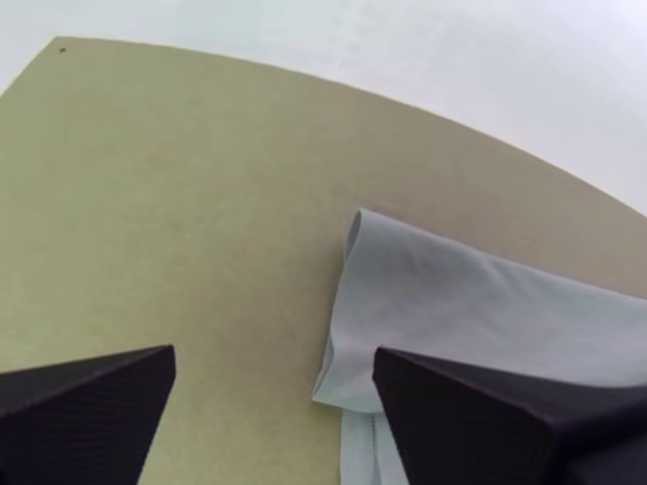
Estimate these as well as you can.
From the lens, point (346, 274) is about 23.9 centimeters away.
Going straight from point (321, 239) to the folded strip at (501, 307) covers 13.8 centimeters.
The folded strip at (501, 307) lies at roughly 26.5 centimeters from the camera.
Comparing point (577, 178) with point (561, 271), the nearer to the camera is point (561, 271).
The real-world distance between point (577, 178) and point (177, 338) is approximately 46.5 centimeters.
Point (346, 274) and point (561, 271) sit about 21.0 centimeters from each other.
